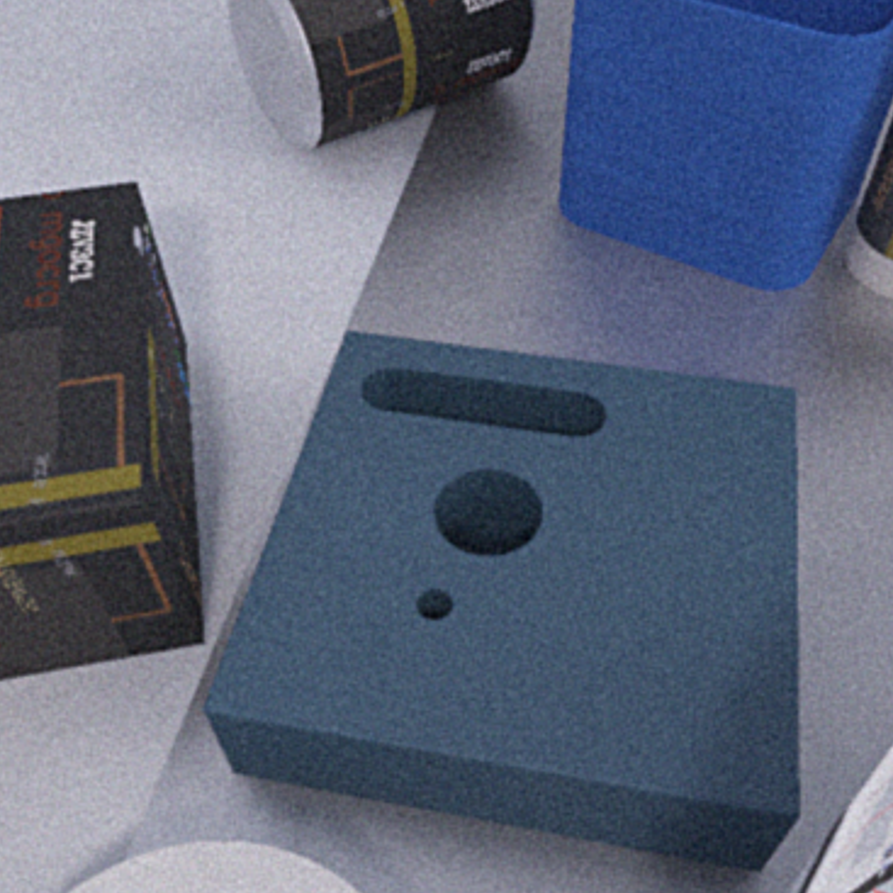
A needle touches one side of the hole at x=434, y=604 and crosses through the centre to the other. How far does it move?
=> 0.009 m
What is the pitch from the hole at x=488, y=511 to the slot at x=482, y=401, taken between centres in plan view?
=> 0.040 m
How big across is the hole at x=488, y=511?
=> 0.029 m
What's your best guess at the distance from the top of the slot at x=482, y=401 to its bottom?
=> 0.018 m
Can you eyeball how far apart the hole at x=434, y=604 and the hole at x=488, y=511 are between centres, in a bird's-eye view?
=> 0.032 m
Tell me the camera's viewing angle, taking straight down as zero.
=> 41°
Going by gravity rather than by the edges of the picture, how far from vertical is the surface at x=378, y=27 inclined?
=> 28°
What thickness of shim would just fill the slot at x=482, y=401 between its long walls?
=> 0.018 m
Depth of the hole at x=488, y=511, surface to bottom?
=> 0.028 m
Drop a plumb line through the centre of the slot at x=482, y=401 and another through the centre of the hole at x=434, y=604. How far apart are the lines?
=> 0.069 m
